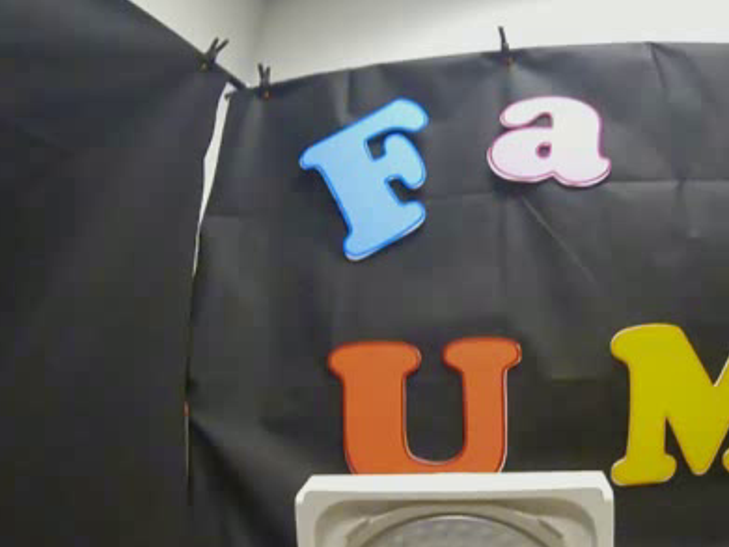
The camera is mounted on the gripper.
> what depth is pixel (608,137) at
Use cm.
100.0 cm
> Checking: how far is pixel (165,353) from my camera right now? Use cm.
100.1 cm
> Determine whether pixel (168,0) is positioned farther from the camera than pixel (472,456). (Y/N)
Y
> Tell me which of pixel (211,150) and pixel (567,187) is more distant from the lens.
pixel (211,150)
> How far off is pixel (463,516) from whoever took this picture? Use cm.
38.3 cm
